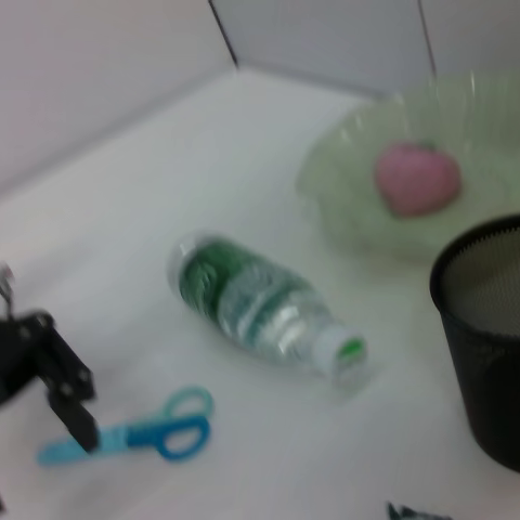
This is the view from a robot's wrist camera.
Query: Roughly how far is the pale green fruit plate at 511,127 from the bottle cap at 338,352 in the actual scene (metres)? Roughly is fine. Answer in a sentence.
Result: The segment joining the pale green fruit plate at 511,127 and the bottle cap at 338,352 has a length of 0.27 m.
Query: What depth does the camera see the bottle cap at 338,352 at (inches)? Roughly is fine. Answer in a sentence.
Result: The camera is separated from the bottle cap at 338,352 by 15 in.
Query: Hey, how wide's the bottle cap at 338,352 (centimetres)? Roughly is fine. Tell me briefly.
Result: The width of the bottle cap at 338,352 is 3 cm.
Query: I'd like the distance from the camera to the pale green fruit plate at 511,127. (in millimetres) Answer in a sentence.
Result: The camera sees the pale green fruit plate at 511,127 at a depth of 535 mm.
